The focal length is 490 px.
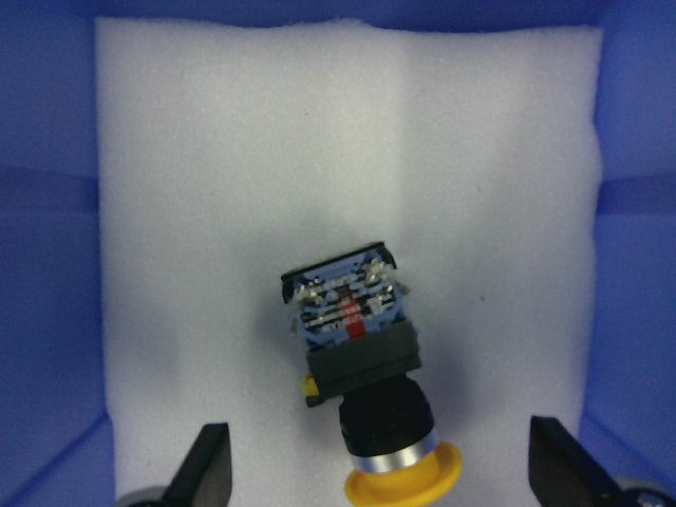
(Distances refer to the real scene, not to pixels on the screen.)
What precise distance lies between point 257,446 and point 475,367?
0.083 m

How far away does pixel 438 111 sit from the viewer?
0.168m

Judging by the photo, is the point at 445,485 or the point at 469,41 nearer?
the point at 445,485

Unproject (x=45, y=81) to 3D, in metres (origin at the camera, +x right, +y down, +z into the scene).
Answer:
(-0.082, -0.048, 0.136)

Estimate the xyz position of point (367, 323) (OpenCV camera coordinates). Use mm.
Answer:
(8, 20, 143)

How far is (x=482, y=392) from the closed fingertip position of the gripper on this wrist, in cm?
4.3

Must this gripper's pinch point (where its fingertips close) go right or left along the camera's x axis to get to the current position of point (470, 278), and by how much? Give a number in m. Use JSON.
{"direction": "right", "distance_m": 0.034}

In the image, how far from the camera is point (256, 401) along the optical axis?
174 millimetres

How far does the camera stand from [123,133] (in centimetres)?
16.5

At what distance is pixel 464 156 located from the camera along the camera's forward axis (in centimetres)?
16.9

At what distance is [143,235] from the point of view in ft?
0.550

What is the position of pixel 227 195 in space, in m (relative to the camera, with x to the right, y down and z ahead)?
(-0.039, -0.020, 0.168)

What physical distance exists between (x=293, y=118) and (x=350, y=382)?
0.292 ft

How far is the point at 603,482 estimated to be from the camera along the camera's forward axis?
110mm

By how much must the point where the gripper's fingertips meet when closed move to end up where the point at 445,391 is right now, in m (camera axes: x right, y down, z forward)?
(0.026, -0.008, 0.015)

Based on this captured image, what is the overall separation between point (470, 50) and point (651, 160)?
67 mm

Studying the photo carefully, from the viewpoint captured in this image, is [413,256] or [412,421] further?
[413,256]

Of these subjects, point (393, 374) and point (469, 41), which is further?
point (469, 41)

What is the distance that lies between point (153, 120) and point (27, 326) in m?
0.076

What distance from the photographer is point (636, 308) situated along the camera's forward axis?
5.97 inches

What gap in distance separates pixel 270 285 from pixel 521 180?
0.309 ft

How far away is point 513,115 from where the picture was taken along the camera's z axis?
0.552 feet

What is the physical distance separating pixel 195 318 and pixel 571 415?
13.8 cm

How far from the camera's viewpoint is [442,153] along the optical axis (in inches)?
6.66

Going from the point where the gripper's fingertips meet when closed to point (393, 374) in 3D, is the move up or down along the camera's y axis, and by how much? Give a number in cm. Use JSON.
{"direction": "up", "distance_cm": 2.2}
